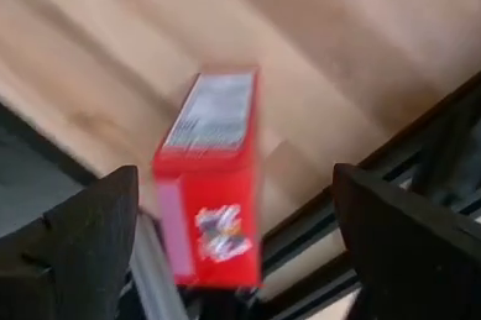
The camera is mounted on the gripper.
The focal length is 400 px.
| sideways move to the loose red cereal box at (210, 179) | left by 0.007 m |
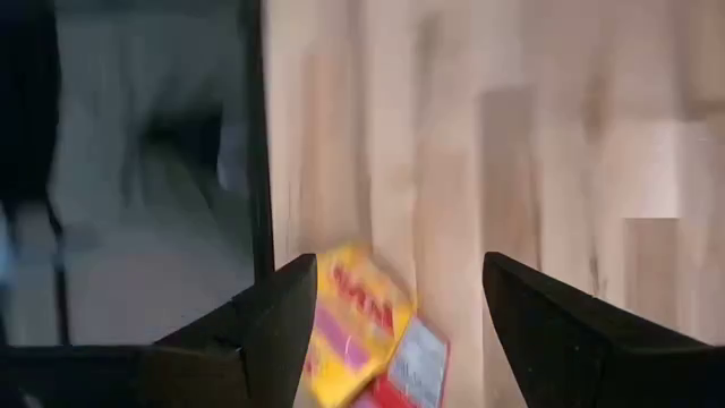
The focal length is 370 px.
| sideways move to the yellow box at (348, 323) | left by 0.023 m |
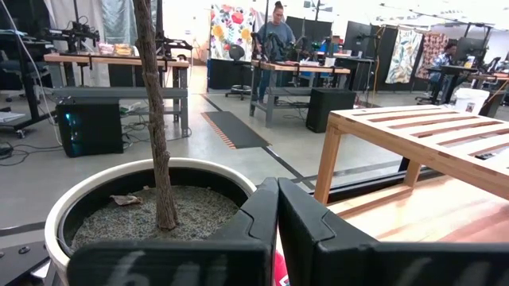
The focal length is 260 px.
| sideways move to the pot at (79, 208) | left by 0.181 m |
